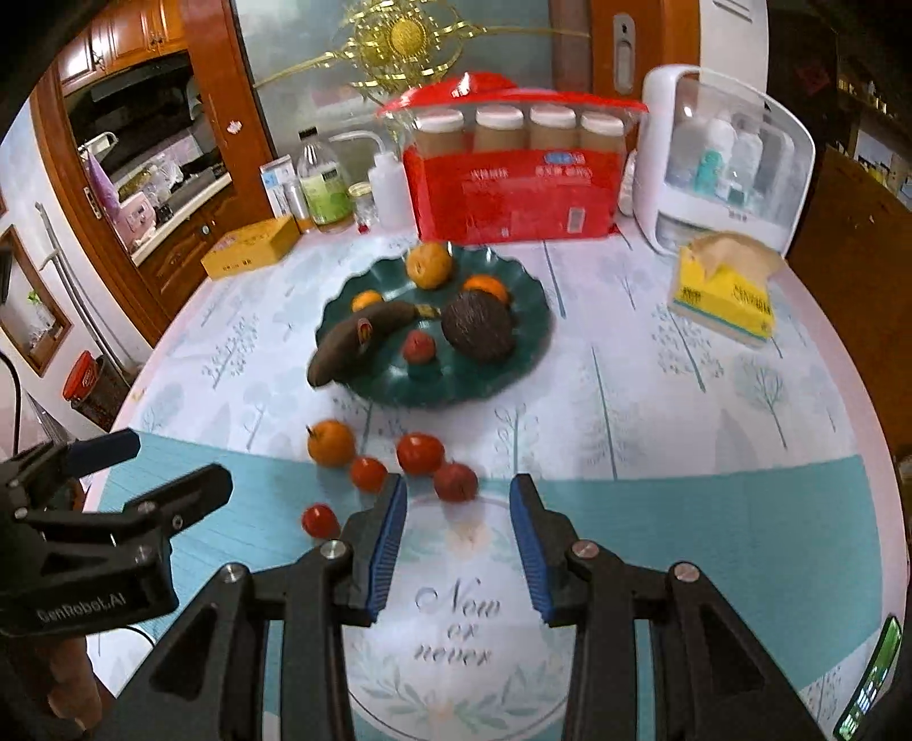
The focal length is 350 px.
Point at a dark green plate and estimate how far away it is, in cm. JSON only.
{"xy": [530, 320], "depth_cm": 32.8}
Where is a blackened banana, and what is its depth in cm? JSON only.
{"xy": [353, 342], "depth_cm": 30.1}
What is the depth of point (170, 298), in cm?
99.4
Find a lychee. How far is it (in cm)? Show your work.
Pixel: (456, 482)
Endpoints: (432, 482), (478, 482)
Size in the image = 478 - 432 = 46 px
Physical size ≈ 3.2 cm
Distance from the camera = focal length × physical size / size in the image = 350 × 3.2 / 46 = 24.3 cm
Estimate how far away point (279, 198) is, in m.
0.53
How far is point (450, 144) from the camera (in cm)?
31.7
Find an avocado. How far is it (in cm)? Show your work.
Pixel: (477, 326)
Endpoints: (454, 300), (509, 355)
Size in the image = √((509 - 454)² + (355 - 300)²) = 78 px
Physical size ≈ 6.8 cm
Distance from the camera = focal length × physical size / size in the image = 350 × 6.8 / 78 = 30.5 cm
